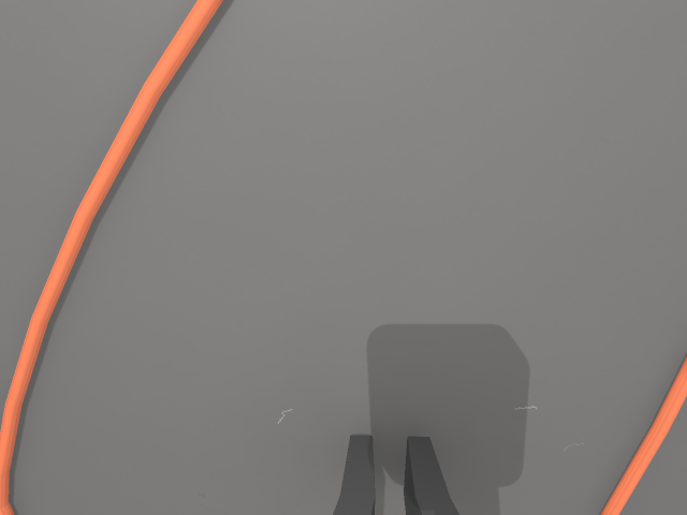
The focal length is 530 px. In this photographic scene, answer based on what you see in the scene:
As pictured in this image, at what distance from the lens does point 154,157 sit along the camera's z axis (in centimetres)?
10.8

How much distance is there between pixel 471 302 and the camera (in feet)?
0.392

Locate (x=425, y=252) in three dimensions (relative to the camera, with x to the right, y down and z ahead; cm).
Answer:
(1.8, -0.1, 11.5)

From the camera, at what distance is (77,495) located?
14.3 centimetres

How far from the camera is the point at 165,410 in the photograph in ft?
0.433

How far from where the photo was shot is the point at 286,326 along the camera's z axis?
123 millimetres

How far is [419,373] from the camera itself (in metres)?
0.127

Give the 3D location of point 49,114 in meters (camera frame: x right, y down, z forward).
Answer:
(-0.058, -0.028, 0.105)

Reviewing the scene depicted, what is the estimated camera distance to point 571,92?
4.03 inches

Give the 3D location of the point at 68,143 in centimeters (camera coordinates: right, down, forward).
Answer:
(-5.6, -2.3, 10.7)

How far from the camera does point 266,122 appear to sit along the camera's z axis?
10.5 centimetres

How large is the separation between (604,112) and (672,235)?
1.25 inches

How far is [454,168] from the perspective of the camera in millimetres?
108
